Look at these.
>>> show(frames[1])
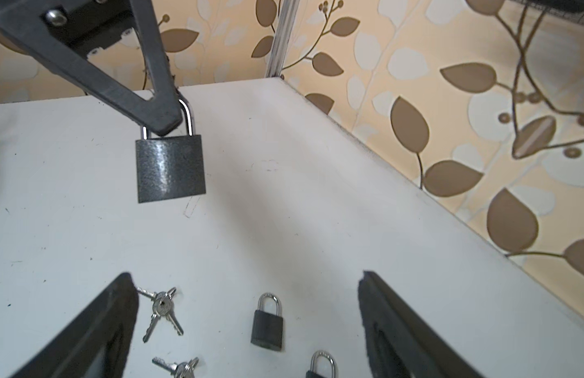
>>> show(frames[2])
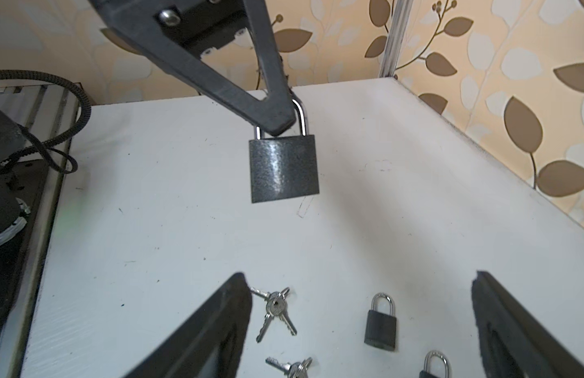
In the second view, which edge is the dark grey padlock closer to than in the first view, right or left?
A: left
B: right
B: right
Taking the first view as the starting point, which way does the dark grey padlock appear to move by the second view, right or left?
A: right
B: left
A: right
